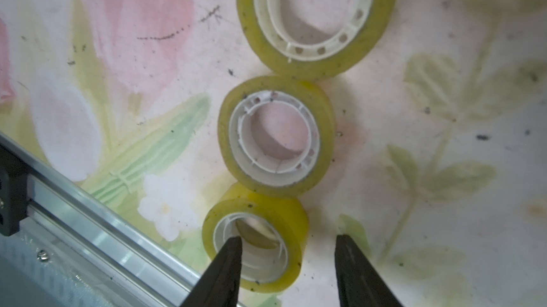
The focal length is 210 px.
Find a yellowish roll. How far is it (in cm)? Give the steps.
Pixel: (271, 255)
Endpoints: (203, 225), (302, 253)
Span in the image = sqrt((302 - 203)^2 + (253 - 225)^2) = 103 px
True span ≈ 4.7 cm
Depth = focal length * true span / span in the image = 210 * 4.7 / 103 = 9.6 cm
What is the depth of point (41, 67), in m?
0.127
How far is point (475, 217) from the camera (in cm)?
8.4
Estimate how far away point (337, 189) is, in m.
0.096
